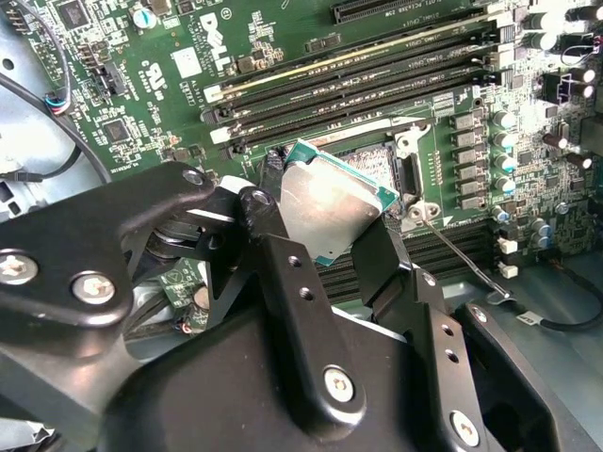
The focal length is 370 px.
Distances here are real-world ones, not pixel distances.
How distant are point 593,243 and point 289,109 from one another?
22.4 cm

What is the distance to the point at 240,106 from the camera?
0.200 meters

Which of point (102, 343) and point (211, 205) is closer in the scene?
point (102, 343)

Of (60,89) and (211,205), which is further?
(60,89)

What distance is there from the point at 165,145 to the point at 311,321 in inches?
6.81

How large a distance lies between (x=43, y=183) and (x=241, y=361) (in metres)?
0.232

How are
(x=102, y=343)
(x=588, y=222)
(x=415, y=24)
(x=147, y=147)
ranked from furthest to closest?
(x=588, y=222) → (x=147, y=147) → (x=415, y=24) → (x=102, y=343)

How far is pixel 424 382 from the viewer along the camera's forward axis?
0.262 ft

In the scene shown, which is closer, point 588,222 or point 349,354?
point 349,354

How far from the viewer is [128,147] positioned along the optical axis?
0.214 m

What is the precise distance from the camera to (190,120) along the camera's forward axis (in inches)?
8.18

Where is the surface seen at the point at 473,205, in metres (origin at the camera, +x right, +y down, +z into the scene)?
(0.107, -0.011, 0.230)

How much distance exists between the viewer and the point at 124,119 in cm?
20.6

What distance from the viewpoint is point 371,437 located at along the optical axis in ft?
0.216

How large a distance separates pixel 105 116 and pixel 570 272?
29.8 centimetres

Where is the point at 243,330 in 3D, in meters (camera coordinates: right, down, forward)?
(-0.011, 0.021, 0.074)

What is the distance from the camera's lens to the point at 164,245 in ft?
0.350

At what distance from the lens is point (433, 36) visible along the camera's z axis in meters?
0.188

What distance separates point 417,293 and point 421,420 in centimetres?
4.4

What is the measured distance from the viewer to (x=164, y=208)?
0.299ft

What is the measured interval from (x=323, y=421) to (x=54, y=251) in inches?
2.14

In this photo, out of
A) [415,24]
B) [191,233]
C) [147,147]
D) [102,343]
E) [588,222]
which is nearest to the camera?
[102,343]

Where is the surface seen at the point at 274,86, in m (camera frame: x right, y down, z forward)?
(-0.014, -0.073, 0.198)
